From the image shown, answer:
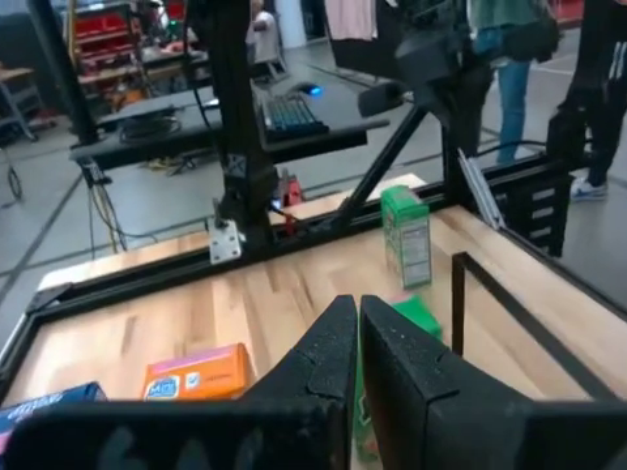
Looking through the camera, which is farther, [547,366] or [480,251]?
[480,251]

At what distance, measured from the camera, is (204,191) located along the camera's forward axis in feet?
11.04

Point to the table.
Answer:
[508, 293]

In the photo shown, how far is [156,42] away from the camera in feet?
13.79

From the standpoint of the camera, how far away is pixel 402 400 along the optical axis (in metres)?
0.07

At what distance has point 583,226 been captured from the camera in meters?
2.07

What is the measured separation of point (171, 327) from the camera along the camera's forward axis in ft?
1.97

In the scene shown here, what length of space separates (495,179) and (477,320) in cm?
37.3

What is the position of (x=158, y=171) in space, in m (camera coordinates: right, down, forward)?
(-1.446, -0.592, 3.968)

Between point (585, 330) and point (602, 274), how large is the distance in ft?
5.19

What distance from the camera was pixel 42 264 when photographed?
284.7cm

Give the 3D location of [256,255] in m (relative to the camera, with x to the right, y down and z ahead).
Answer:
(-0.095, 0.034, 0.713)

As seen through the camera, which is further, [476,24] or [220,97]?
[220,97]

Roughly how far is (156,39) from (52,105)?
2.22 m

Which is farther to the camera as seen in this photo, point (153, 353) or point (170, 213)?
point (170, 213)

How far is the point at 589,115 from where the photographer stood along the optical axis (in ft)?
2.43

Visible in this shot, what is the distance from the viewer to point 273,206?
70.4 centimetres

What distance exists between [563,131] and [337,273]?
1.623 feet
